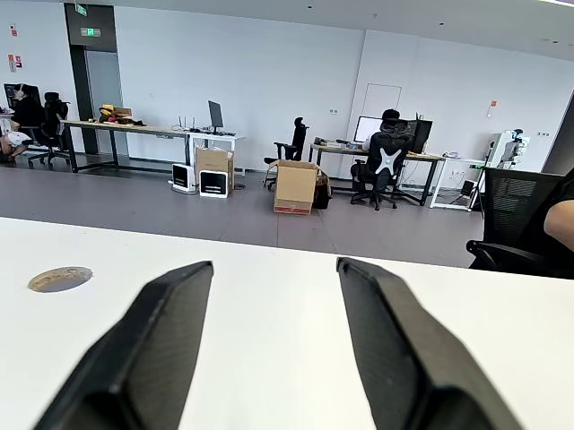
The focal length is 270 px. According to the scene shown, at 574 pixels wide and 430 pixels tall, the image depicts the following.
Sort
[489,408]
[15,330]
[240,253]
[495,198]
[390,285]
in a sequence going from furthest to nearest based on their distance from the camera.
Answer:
[495,198]
[240,253]
[15,330]
[390,285]
[489,408]

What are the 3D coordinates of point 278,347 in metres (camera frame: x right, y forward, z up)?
(-0.006, 0.253, -0.105)

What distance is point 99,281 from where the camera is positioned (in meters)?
0.318

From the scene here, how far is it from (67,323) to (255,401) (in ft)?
0.629

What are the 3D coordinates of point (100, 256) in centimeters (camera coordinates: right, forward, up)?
(-25.0, 37.0, -3.1)

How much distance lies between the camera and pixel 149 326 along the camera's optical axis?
2.44 inches

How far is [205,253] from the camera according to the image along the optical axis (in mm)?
405

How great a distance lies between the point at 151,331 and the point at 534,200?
4.112ft

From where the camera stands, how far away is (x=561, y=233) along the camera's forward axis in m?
0.730

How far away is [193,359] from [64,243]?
0.429 meters

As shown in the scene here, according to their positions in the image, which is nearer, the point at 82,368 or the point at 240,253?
the point at 82,368

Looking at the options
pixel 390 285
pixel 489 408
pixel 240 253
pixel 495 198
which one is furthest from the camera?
pixel 495 198

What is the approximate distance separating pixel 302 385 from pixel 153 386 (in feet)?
0.611

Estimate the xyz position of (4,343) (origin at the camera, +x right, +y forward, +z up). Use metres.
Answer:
(-0.235, 0.223, -0.092)

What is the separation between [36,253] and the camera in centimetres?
36.2

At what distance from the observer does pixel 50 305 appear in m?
0.273

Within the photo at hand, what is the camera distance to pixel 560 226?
2.406 feet

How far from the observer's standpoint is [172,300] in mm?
69

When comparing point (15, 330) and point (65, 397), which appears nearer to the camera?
point (65, 397)

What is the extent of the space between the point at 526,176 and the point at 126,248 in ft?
3.998

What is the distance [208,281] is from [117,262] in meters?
0.328

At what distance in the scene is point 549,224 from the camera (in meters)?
0.770

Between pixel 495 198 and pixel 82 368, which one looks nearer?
pixel 82 368
